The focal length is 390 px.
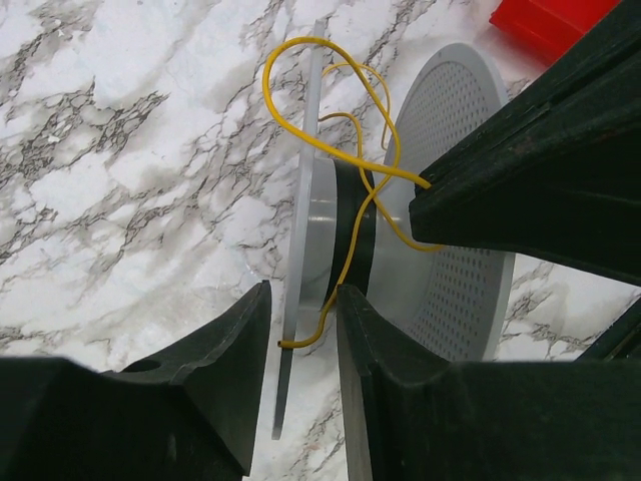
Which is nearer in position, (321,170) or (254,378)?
(254,378)

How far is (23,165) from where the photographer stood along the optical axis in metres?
0.29

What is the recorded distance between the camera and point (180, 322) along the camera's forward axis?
0.969 feet

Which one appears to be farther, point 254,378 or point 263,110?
point 263,110

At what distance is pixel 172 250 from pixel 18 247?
0.368 feet

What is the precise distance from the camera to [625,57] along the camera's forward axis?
0.07 metres

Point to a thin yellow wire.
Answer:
(266, 95)

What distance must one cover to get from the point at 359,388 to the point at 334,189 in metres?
0.12

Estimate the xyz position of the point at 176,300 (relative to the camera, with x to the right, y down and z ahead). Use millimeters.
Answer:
(-111, 42, 297)

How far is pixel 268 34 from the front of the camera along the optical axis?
12.78 inches

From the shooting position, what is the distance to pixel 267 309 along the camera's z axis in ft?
0.38

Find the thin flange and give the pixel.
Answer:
(310,150)

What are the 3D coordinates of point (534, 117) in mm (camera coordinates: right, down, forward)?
(45, -27, 83)

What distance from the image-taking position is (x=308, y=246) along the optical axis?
0.562 ft

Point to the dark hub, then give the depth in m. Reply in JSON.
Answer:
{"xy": [349, 214], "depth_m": 0.172}

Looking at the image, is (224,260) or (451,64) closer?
(451,64)

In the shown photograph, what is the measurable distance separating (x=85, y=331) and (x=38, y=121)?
165mm

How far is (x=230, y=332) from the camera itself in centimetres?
9.5

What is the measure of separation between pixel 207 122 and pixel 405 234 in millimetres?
211

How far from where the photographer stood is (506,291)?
118mm
